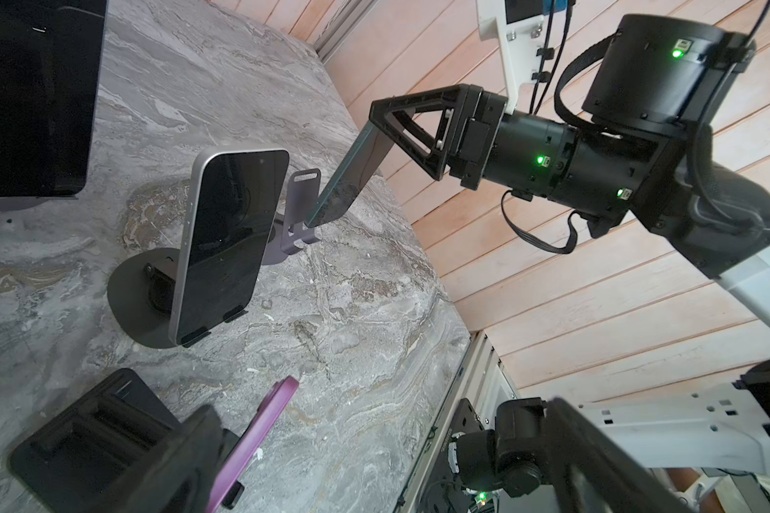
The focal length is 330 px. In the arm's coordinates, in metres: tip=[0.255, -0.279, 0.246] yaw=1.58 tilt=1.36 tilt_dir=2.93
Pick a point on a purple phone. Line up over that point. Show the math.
Purple phone: pixel (266, 429)
Spot straight below the gripper: (241, 466)
Gap right in the picture ≈ 0.007 m
Gap up in the picture ≈ 0.014 m
Picture right, in the arm's axes = (cos(yaw), sin(yaw)) = (cos(1.58), sin(1.58)) = (-0.009, 1.000)
Picture up, in the arm's axes = (-sin(yaw), cos(yaw)) = (-1.000, -0.009)
Move = gap right × picture right + gap up × picture up = 0.007 × (-0.009, 1.000) + 0.014 × (-1.000, -0.009) = (-0.014, 0.007) m
Target = tip + move = (0.255, -0.279) + (-0.014, 0.007) = (0.241, -0.272) m
Distance to move = √((-0.014)² + 0.007²) = 0.016 m
Already lined up (within 0.02 m)? 0.016 < 0.02, so yes
